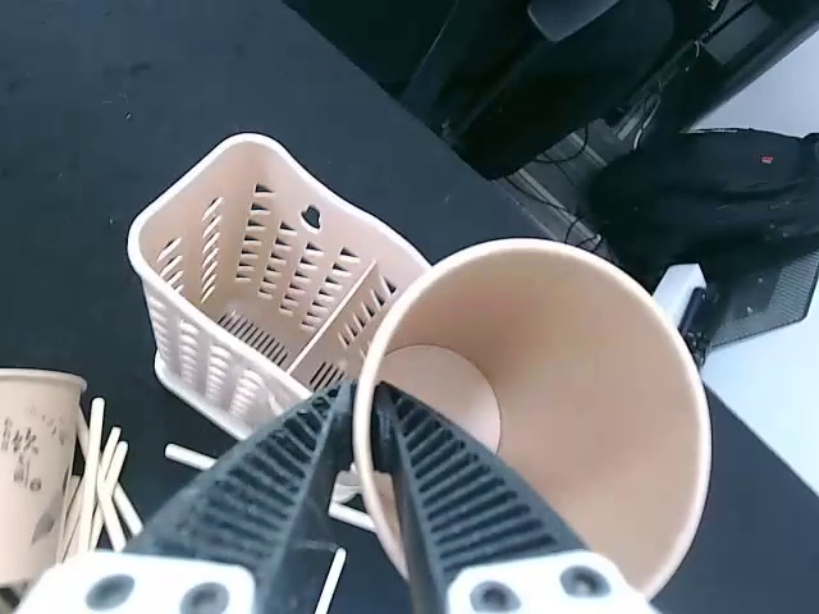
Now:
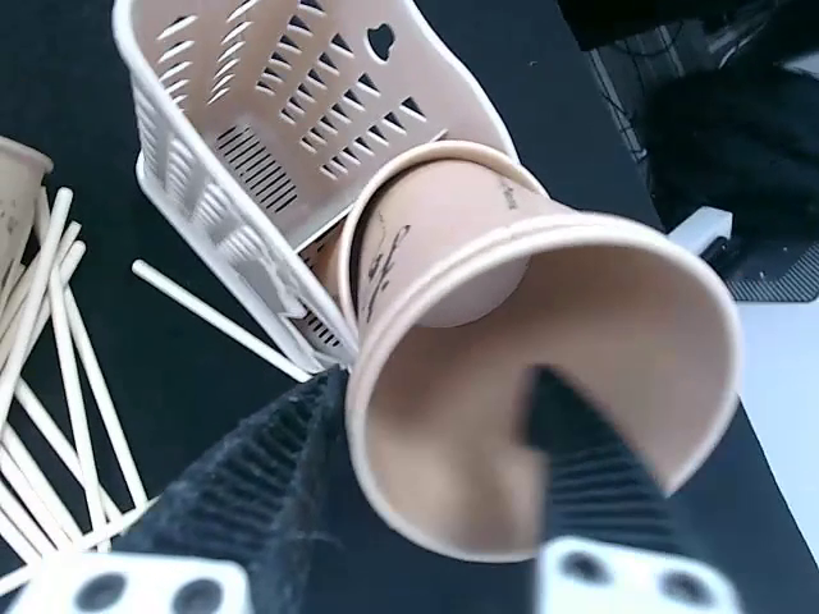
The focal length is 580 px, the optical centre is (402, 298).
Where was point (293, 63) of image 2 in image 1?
[258, 252]
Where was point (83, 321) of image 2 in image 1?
[136, 511]
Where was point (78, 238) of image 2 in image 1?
[120, 439]
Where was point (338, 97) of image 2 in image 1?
[296, 265]
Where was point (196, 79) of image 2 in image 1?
[189, 284]
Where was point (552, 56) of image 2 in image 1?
[464, 187]
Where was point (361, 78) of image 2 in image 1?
[307, 246]
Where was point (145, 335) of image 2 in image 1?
hidden
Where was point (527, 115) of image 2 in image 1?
[459, 236]
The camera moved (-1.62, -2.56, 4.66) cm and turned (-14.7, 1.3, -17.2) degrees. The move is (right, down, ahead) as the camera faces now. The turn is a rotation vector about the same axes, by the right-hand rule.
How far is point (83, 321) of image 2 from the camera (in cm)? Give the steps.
Same point in image 1: (136, 511)
Lens distortion: small
Corrected for the turn = (136, 511) rotated by (14.7, -1.3, 17.2) degrees = (103, 271)
Disparity in y = 271 - 321 = -50 px
Pixels from centre = 271 - 298 = -27 px
Depth = (focal length * move down - pixels from centre * move ahead) / disparity = (580 * (-2.56) - (-27) * 4.66) / (-50) = (-1484.8 - (-125.82)) / (-50) = -1358.98 / (-50) = 27.2 cm
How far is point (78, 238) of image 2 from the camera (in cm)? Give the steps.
Same point in image 1: (120, 439)
Lens distortion: small
Corrected for the turn = (120, 439) rotated by (14.7, -1.3, 17.2) degrees = (100, 199)
Disparity in y = 199 - 238 = -39 px
Pixels from centre = 199 - 298 = -99 px
Depth = (focal length * move down - pixels from centre * move ahead) / disparity = (580 * (-2.56) - (-99) * 4.66) / (-39) = (-1484.8 - (-461.34)) / (-39) = -1023.46 / (-39) = 26.2 cm
